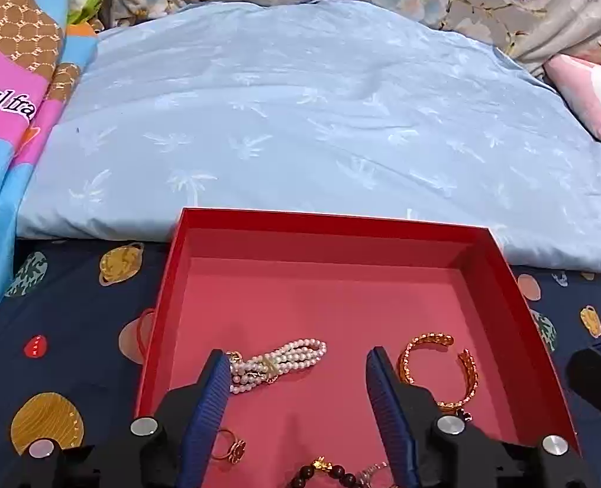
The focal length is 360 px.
I want to know how far the red tray at pixel (521, 314) is from the camera. Answer in a sentence.
Answer: The camera sees the red tray at pixel (521, 314) at a depth of 22.0 centimeters.
I'm trying to tell which is farther from the camera, the spot at pixel (373, 110) or the red stone at pixel (231, 448). Answer in a sentence.
Answer: In this photo, of the spot at pixel (373, 110) and the red stone at pixel (231, 448), the more distant one is the spot at pixel (373, 110).
How far does the red tray at pixel (521, 314) sit from the red stone at pixel (231, 448)? Answer in a sentence.
Answer: In the real scene, the red stone at pixel (231, 448) and the red tray at pixel (521, 314) are separated by 20.9 centimeters, point to point.
What distance separates the light blue pillow at pixel (325, 113) from the camera? Answer in a sentence.
Answer: The depth of the light blue pillow at pixel (325, 113) is 40.9 centimeters.
At what distance from the camera does the spot at pixel (135, 44) appear? Answer in a sentence.
Answer: Seen from the camera, the spot at pixel (135, 44) lies at a depth of 55.6 centimeters.
How far is the spot at pixel (507, 434) from me, looking through this camera? Answer in a sentence.
Answer: Relative to the camera, the spot at pixel (507, 434) sits at a depth of 19.5 centimeters.
Checking: how far is the spot at pixel (135, 44) from the light blue pillow at pixel (325, 113)? Answer in a sentence.
Answer: A straight line from the spot at pixel (135, 44) to the light blue pillow at pixel (325, 113) would be 42.8 centimeters long.
Estimate how far from the lens the spot at pixel (243, 252) is. Answer in a sentence.
Answer: Seen from the camera, the spot at pixel (243, 252) lies at a depth of 27.1 centimeters.
